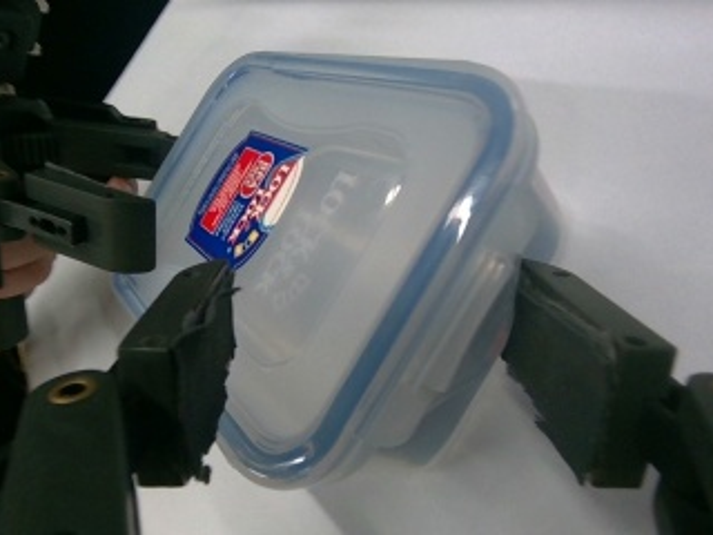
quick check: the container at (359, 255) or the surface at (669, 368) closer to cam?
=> Going with the surface at (669, 368).
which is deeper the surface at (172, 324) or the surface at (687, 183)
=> It would be the surface at (687, 183).
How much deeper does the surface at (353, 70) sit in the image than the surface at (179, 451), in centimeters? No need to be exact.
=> I'd say 5 centimeters.
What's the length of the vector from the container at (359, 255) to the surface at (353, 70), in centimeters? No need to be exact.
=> Roughly 5 centimeters in a straight line.
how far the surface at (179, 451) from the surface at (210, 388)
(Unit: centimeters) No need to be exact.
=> It comes to 1 centimeter.
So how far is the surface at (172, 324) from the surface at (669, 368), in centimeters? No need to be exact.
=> Looks like 7 centimeters.
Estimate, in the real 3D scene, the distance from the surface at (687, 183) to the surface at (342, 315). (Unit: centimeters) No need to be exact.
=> Best guess: 9 centimeters.
